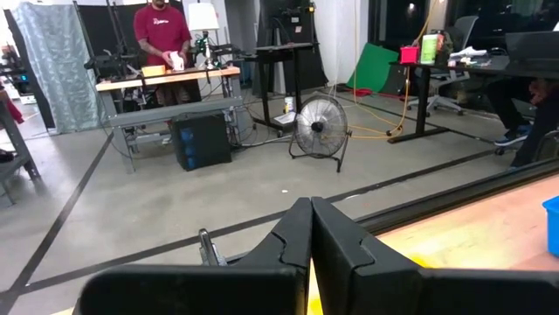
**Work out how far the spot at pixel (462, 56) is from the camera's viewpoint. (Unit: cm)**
Roughly 218 centimetres

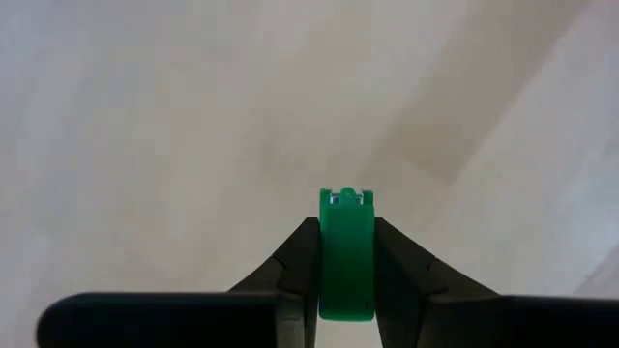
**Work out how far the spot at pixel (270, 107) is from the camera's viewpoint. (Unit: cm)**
Roughly 17 centimetres

